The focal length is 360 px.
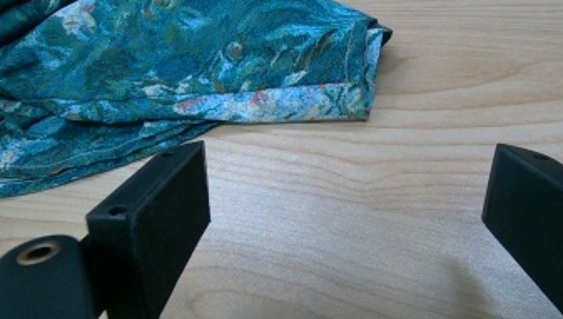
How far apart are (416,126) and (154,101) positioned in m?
0.119

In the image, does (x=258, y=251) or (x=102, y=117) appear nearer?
(x=258, y=251)

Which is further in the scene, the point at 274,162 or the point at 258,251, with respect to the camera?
the point at 274,162

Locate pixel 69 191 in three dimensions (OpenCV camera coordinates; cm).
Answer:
(-9.2, 1.4, 16.6)

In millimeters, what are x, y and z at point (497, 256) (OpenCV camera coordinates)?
(66, 30, 108)

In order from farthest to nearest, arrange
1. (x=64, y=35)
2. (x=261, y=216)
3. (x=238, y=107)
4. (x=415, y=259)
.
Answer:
1. (x=64, y=35)
2. (x=238, y=107)
3. (x=261, y=216)
4. (x=415, y=259)

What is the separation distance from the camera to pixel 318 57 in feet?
0.499

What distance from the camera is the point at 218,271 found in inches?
4.98

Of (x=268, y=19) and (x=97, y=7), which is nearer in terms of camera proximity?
(x=268, y=19)

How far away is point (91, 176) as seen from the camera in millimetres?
168

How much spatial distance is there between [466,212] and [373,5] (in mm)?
138

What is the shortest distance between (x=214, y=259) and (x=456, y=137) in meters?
0.101

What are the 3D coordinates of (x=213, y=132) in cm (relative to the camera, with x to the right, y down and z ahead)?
(-3.1, -1.2, 16.7)

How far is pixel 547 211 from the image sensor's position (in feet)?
0.231

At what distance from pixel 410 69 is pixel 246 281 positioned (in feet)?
0.386

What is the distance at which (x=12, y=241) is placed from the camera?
0.155m

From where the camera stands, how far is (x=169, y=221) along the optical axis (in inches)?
3.10

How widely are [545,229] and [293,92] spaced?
10.5cm

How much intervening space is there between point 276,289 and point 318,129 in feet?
0.224

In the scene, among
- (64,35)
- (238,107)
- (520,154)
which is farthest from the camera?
(64,35)

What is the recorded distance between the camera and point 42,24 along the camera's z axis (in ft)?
0.655

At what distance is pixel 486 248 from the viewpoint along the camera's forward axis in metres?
0.110

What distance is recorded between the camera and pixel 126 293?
7.0 cm
